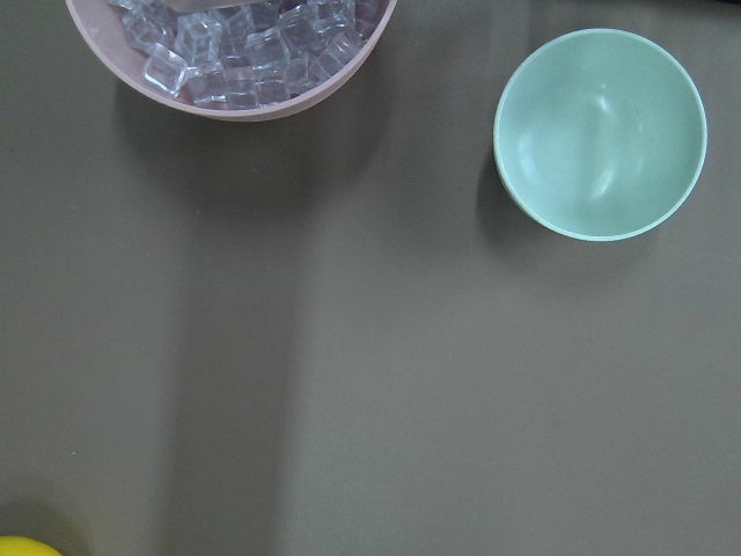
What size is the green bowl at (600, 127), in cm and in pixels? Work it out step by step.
Real size ≈ 13.5 cm
Opposite edges: (494, 134), (706, 134)
Size in the image = 706 − 494 = 212 px
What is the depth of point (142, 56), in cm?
34.0
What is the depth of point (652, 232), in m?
0.400
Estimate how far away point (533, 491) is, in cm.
40.0
